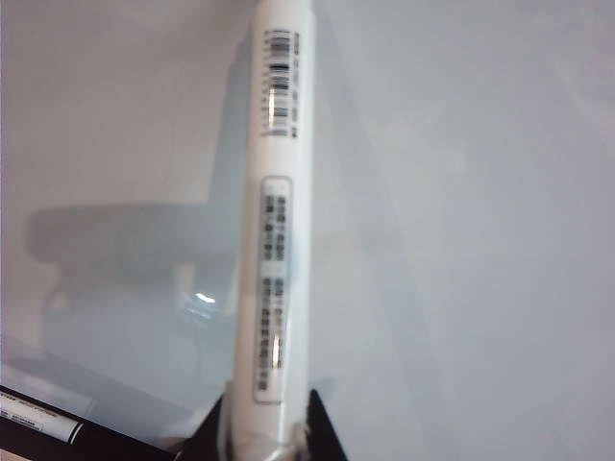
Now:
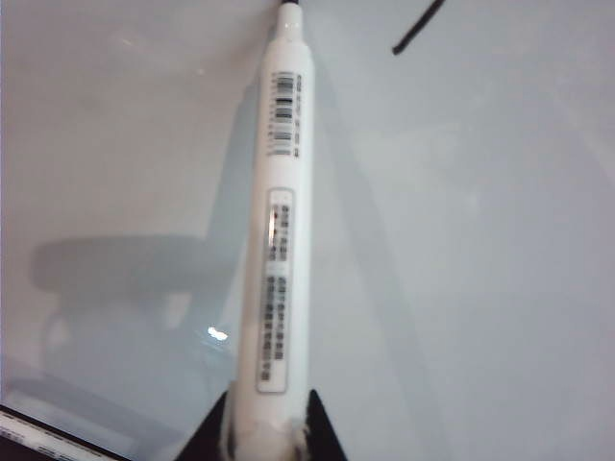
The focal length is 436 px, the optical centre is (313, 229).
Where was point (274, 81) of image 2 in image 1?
moved
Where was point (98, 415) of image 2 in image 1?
[46, 377]
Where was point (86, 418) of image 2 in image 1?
[35, 380]
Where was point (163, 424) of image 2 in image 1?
[112, 386]
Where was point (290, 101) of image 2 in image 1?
moved
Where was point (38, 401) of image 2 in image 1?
out of view
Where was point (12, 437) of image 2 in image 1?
out of view
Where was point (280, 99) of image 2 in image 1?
moved
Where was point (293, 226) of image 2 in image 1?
moved
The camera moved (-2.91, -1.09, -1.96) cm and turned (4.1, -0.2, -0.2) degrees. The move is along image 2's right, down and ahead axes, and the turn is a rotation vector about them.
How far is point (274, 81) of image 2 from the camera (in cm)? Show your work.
Same point in image 1: it moved, so can't triangulate
Estimated depth ≈ 11.5 cm
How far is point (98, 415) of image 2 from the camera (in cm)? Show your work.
Same point in image 1: (46, 377)
Lens distortion: small
Without the rotation = (46, 377) rotated by (-4.1, 0.2, 0.2) degrees = (40, 411)
Shift in x = 40 - 98 = -58 px
Pixels from centre = 40 - 313 = -273 px
Depth = (focal length · move right - pixels from centre · move ahead) / shift = (436 · (-2.91) - (-273) · (-1.96)) / (-58) = (-1268.76 - 535.08) / (-58) = -1803.84 / (-58) = 31.1 cm
